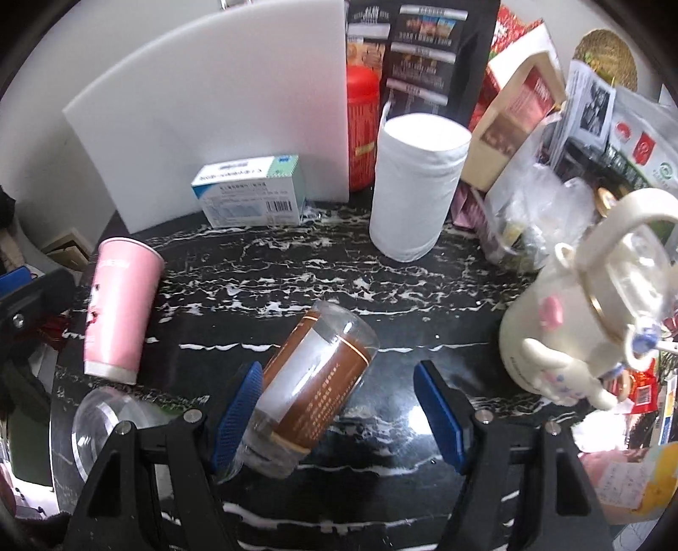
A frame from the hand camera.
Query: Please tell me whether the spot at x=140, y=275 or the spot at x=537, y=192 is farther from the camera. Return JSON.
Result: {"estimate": "spot at x=140, y=275"}
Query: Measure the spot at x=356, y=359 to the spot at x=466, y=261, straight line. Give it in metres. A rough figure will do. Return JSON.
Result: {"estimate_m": 0.18}
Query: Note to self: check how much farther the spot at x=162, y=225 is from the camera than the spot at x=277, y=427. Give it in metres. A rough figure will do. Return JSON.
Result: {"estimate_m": 0.19}
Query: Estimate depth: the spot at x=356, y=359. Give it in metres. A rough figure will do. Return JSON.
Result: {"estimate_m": 0.17}
